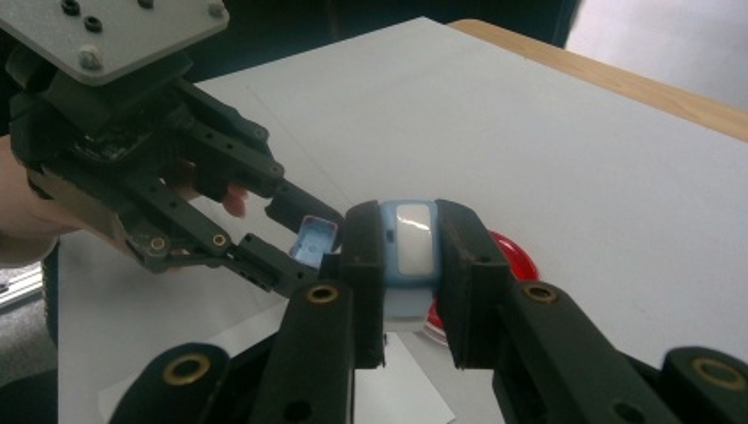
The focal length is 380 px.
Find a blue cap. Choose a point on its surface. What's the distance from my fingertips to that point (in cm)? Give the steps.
Where the fingertips would meet: pixel (403, 233), depth ≈ 11.2 cm
Blue cap: pixel (314, 239), depth ≈ 17.9 cm
Forward = object depth - fingertip depth = 17.9 - 11.2 = 6.7 cm
Right of the fingertips ≈ -3.6 cm
Down from the fingertips ≈ 0.6 cm
Straight-line distance = √(forward² + right² + down²) = √(6.7² + (-3.6)² + 0.6²) = 7.6 cm
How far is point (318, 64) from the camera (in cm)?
47.4
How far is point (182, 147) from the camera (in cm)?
17.9
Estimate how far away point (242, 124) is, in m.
0.188
